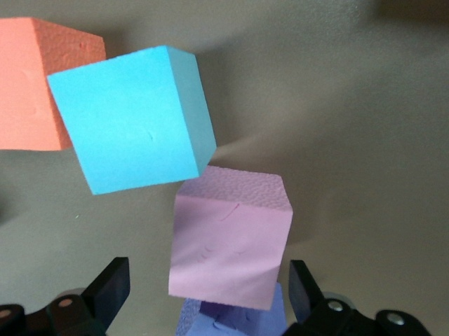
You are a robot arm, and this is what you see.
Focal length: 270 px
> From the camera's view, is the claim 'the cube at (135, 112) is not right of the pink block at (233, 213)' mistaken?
No
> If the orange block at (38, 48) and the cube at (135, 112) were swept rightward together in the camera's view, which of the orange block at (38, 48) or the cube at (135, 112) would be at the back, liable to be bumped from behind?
The orange block
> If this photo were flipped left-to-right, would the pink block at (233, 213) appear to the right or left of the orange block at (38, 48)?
Left
